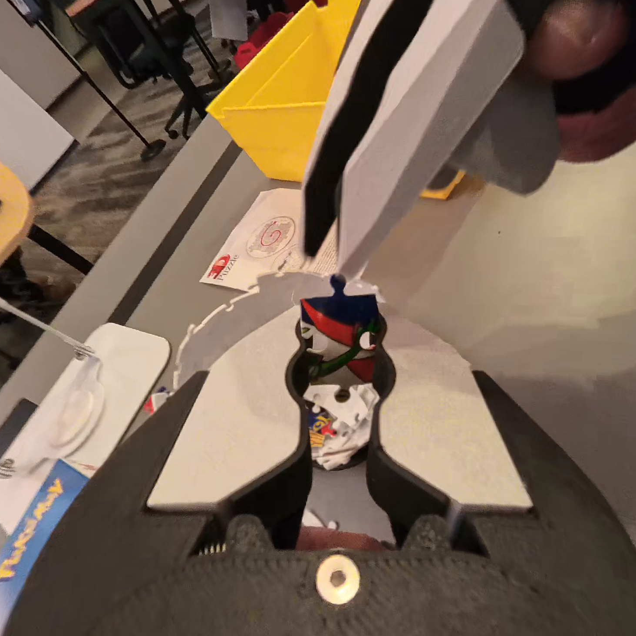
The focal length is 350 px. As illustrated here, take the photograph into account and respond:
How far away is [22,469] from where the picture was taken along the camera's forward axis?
0.38m

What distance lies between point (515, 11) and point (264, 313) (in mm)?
198

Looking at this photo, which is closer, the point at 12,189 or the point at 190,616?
the point at 190,616

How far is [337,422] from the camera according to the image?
9.04 inches

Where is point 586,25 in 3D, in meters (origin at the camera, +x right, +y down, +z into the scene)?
(0.060, -0.065, 0.078)

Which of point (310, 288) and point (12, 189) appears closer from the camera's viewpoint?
point (310, 288)

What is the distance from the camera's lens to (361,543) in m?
0.20

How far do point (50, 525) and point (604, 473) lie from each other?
14.38 inches

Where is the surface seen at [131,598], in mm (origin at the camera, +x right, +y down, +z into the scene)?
(-25, 38, 47)

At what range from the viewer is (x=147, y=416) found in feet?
1.15

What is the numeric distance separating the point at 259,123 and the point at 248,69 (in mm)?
109

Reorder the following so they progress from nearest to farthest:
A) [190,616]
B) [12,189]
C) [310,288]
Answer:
[190,616], [310,288], [12,189]

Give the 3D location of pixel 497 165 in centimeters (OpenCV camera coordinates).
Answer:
(5.1, -4.3, 9.8)

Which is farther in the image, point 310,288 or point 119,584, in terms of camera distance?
point 310,288

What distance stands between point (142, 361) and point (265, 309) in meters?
0.23

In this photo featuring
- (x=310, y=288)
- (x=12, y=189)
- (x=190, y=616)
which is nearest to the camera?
(x=190, y=616)

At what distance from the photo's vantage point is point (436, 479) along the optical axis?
6.3cm

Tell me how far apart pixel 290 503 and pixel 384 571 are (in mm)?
30

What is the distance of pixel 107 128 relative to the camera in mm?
4138

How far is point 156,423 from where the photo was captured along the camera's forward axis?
0.08m

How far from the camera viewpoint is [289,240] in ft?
1.30

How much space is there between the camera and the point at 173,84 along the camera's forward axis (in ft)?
12.89

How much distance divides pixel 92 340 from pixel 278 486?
19.08 inches
